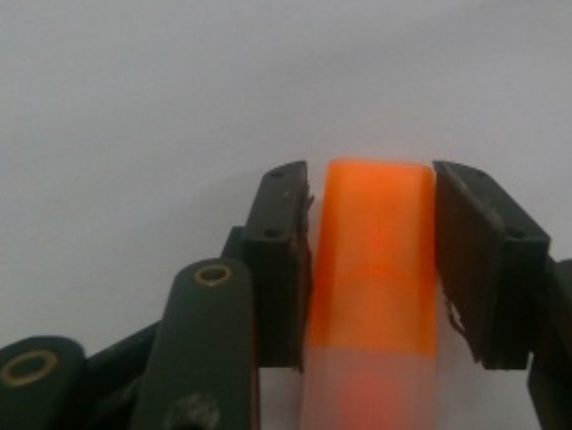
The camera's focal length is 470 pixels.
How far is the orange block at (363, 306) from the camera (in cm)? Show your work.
Actual size: about 2.2 cm
Edge pixels: (310, 306), (437, 308)
Size in the image = sqrt((437 - 310)^2 + (308 - 306)^2) = 127 px
Depth = focal length * actual size / size in the image = 470 * 2.2 / 127 = 8.1 cm
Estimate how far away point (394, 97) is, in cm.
12.9
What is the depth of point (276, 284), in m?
0.07
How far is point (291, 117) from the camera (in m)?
0.13
